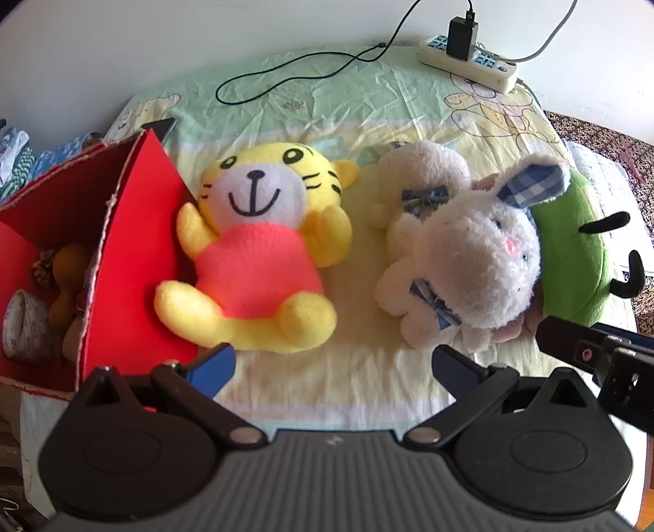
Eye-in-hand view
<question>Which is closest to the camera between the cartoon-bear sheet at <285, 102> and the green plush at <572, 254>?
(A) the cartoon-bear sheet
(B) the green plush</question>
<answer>B</answer>
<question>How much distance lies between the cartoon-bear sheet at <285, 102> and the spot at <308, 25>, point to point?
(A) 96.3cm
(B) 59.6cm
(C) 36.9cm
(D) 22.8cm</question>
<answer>D</answer>
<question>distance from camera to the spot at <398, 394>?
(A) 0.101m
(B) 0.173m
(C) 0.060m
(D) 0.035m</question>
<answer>B</answer>
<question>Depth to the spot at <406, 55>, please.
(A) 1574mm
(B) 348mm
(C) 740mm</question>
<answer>B</answer>
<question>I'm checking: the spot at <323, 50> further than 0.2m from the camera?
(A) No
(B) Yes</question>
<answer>B</answer>
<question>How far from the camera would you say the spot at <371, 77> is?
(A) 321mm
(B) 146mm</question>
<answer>A</answer>
